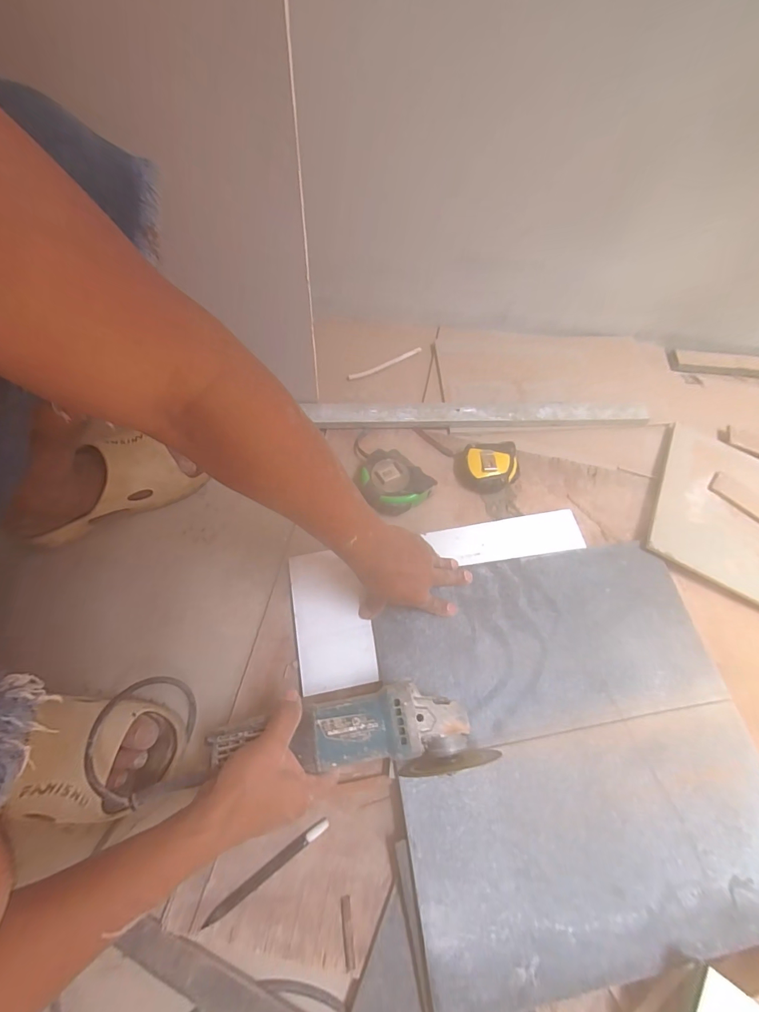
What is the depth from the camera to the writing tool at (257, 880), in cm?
40.3
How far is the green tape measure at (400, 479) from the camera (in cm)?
56.1
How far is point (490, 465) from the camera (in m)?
0.564
